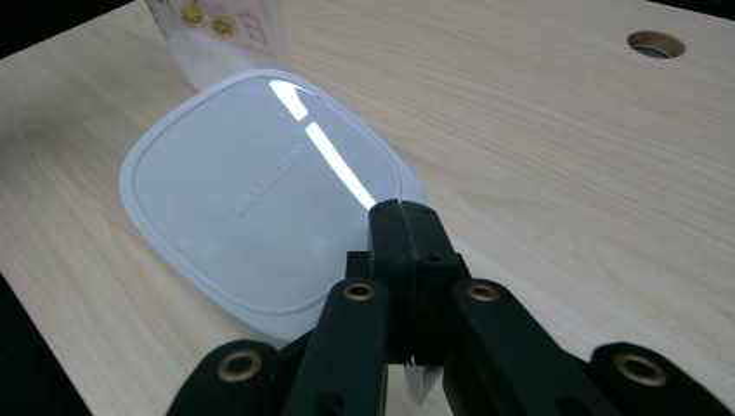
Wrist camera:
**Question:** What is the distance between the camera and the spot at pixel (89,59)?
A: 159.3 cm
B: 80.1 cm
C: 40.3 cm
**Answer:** C

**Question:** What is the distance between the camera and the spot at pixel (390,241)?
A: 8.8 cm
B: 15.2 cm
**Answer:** A

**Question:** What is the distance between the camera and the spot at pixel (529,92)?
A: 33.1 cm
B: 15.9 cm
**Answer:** A

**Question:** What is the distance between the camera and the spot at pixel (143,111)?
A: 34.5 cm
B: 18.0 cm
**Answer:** A

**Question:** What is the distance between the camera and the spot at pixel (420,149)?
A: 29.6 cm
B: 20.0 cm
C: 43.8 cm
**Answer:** A

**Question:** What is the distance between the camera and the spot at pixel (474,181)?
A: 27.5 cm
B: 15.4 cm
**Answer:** A

